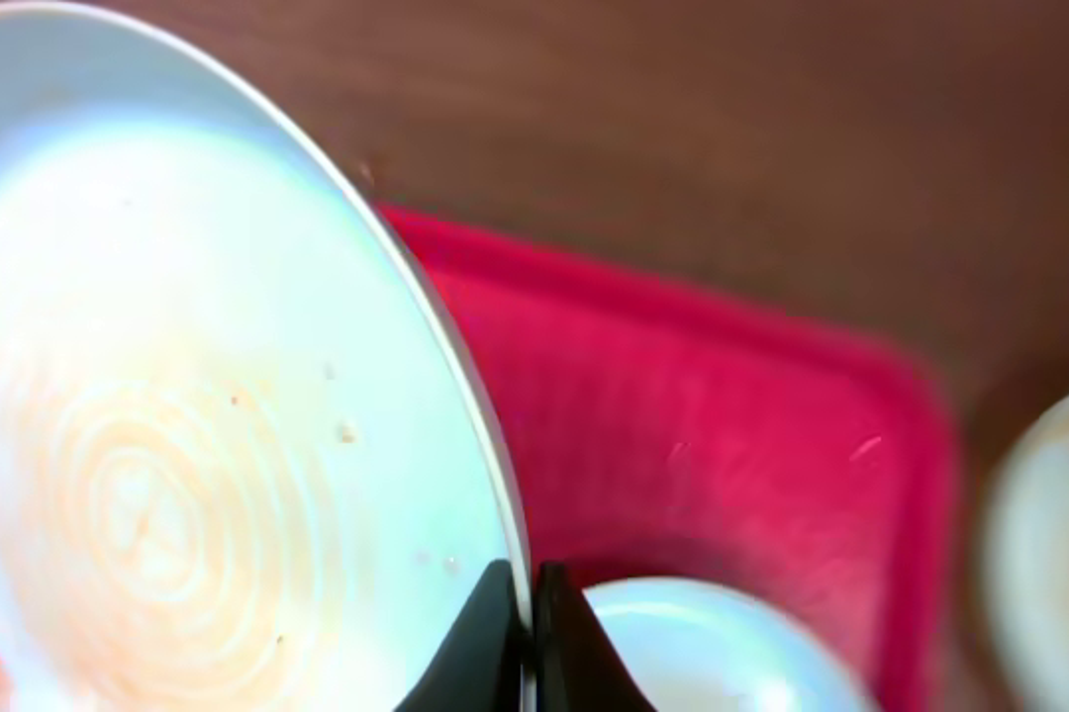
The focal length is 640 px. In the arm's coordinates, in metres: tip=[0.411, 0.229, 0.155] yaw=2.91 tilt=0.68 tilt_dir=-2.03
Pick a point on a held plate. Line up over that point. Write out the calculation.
Held plate: pixel (157, 414)
Where the gripper would land: (454, 535)
Error right in the image ≈ -0.062 m
Error up in the image ≈ 0.027 m
Image right, in the arm's axes = (cos(yaw), sin(yaw)) = (cos(2.91), sin(2.91)) = (-0.973, 0.230)
Image up, in the arm's axes = (-sin(yaw), cos(yaw)) = (-0.230, -0.973)
Move = error right · image right + error up · image up = -0.062 · (-0.973, 0.230) + 0.027 · (-0.230, -0.973) = (0.054, -0.041) m
Goal = tip + move = (0.411, 0.229) + (0.054, -0.041) = (0.465, 0.188) m
Length of the move = √(0.054² + (-0.041)²) = 0.068 m
Already lined up (within 0.02 m)? 0.068 ≥ 0.02, so no
